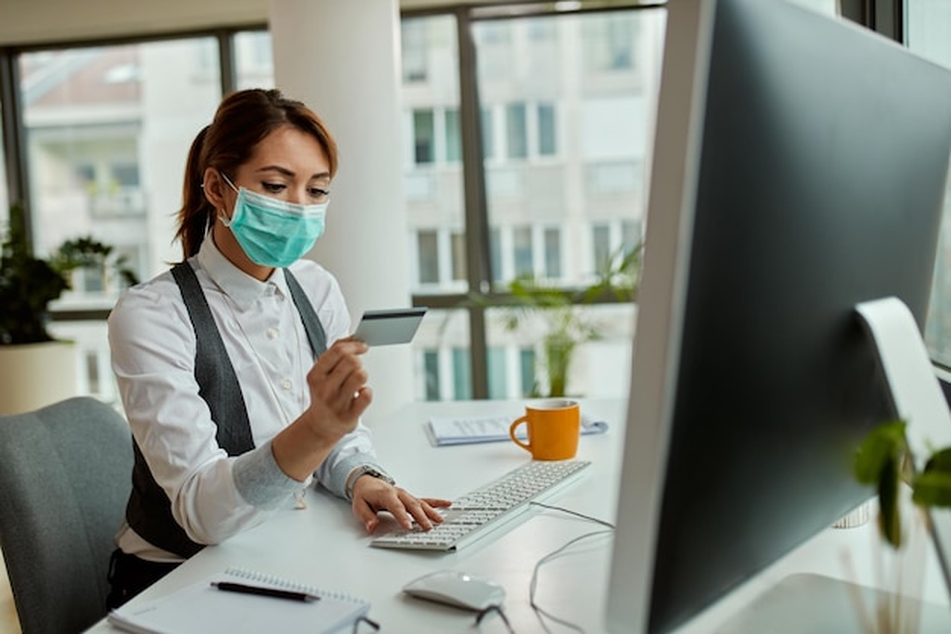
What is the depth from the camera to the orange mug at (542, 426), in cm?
161.4
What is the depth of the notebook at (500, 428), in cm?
185.7
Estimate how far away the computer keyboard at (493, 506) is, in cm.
132.9
